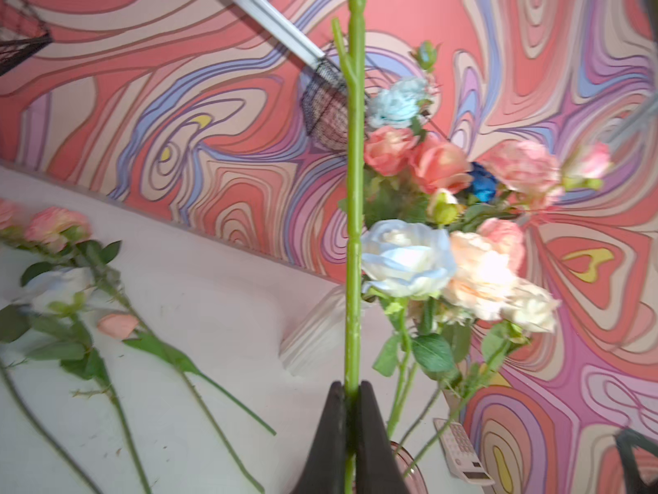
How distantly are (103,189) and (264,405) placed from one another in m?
0.532

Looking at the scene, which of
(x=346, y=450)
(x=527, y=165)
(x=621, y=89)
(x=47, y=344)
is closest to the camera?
(x=346, y=450)

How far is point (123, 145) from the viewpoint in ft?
1.873

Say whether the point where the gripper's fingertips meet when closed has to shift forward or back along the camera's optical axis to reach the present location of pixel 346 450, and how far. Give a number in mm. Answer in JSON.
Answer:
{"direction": "back", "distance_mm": 27}

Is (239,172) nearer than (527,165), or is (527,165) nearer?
(527,165)

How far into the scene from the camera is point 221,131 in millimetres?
586

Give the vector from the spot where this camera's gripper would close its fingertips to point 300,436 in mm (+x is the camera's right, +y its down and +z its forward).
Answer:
(-56, 273, 419)

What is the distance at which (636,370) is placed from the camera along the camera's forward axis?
567mm

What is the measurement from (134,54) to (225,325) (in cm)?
47.4

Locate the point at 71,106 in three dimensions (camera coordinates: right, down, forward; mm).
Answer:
(-452, -232, 517)

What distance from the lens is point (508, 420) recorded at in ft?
2.412

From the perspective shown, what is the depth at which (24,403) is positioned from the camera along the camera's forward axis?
0.359m

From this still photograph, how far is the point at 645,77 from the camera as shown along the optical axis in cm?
64.3

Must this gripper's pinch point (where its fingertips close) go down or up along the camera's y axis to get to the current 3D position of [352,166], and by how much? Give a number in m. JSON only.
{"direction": "up", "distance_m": 0.071}

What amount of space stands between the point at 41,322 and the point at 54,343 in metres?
0.031

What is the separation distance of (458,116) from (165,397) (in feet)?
2.587

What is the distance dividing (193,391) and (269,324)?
0.198m

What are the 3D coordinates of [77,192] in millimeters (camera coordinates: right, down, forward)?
(-496, -102, 583)

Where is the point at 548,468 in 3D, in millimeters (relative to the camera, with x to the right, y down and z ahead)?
(534, 501, 640)

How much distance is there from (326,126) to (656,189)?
822 mm

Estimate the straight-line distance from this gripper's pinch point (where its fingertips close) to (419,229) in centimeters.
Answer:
15.2

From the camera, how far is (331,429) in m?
0.074

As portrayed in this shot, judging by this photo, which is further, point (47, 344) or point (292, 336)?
point (292, 336)

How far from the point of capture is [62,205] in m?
0.538

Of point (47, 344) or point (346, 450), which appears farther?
point (47, 344)

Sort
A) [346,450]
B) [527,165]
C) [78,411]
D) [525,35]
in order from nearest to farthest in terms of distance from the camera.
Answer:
[346,450] < [527,165] < [78,411] < [525,35]

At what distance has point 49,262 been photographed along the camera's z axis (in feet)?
1.504
